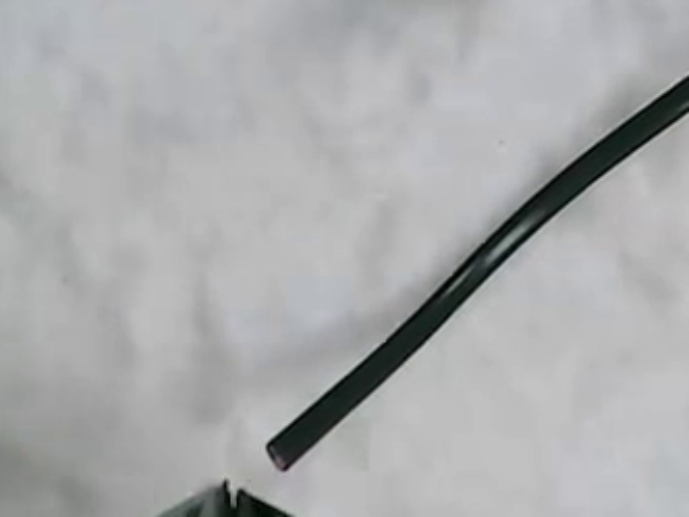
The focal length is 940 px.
- What distance is point (241, 324) from the camera at? Use a full sentence.
- In this image, the depth of point (241, 324) is roughly 15.6 centimeters.
- What distance is point (1, 426) from the camera at? Use a full sentence.
- In this image, the depth of point (1, 426) is roughly 15.5 centimeters.
- What distance is point (584, 152) from the camera at? Use a full sentence.
- In this image, the depth of point (584, 152) is roughly 15.8 centimeters.
- What distance is point (65, 289) from the camera at? Use a full sentence.
- In this image, the depth of point (65, 289) is roughly 15.8 centimeters.
- What distance is point (206, 90) from the camera at? Use a full sentence.
- In this image, the depth of point (206, 90) is roughly 16.1 centimeters.
- What distance is point (389, 370) from the camera at? Use a full sentence.
- In this image, the depth of point (389, 370) is roughly 14.9 centimeters.
- Report the depth value at point (580, 138). Use a full sentence.
- Seen from the camera, point (580, 138) lies at a depth of 15.8 centimeters.
